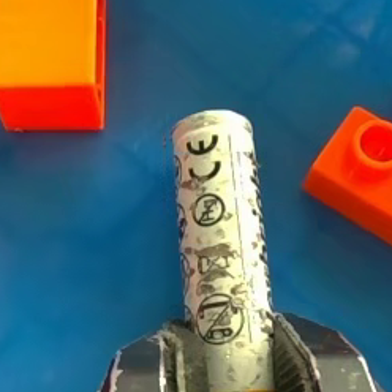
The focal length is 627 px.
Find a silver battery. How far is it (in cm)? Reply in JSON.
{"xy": [217, 231], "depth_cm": 9.5}
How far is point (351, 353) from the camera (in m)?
0.08
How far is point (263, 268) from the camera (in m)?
0.10
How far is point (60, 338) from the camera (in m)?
0.10
